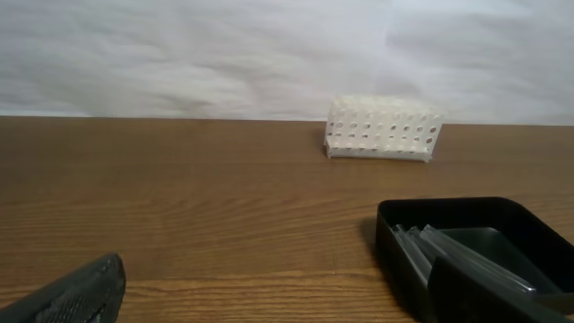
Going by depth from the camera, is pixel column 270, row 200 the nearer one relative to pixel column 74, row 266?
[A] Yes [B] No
[B] No
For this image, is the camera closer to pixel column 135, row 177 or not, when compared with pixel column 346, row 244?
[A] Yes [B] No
[B] No
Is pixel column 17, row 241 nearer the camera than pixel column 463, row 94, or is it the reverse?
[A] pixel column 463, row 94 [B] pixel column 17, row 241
[B] pixel column 17, row 241
